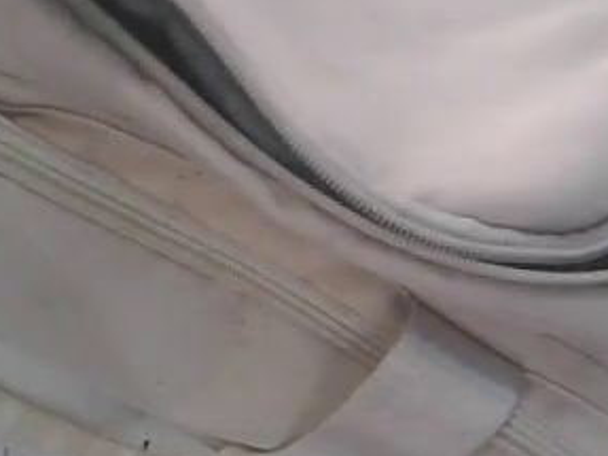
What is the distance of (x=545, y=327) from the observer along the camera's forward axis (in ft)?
0.915

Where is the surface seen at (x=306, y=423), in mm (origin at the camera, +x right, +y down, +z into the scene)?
(1, 57, 305)

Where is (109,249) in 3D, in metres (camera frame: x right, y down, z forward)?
(-0.055, 0.006, 0.290)

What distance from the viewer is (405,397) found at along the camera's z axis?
290 mm

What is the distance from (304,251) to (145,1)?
0.257 ft

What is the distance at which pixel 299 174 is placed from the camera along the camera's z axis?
25.8 centimetres

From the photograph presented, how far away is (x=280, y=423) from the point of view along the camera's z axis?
30.8cm

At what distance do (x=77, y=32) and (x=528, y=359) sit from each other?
0.150m

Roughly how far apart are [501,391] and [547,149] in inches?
2.66

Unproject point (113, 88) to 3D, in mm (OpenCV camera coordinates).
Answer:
(-47, -35, 257)

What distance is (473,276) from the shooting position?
26.4 cm

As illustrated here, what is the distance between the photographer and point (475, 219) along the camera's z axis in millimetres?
267

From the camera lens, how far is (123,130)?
0.271 metres

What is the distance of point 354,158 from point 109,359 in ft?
0.343

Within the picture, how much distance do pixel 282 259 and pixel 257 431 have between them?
5.8cm

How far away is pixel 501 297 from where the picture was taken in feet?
0.874

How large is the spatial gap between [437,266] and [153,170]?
78 mm

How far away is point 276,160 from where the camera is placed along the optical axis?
0.258 meters
